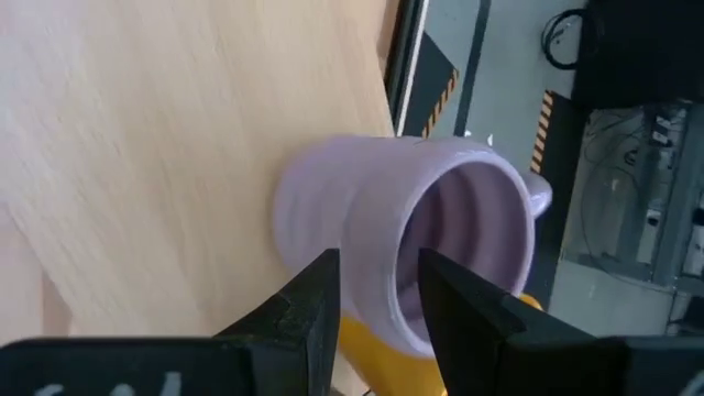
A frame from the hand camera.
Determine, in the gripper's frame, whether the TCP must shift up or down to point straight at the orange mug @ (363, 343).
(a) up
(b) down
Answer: b
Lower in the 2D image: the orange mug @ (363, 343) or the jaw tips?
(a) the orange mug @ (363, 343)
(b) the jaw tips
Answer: a
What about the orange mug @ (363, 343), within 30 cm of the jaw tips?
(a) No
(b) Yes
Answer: b
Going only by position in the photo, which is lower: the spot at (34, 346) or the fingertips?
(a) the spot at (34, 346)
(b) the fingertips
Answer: a
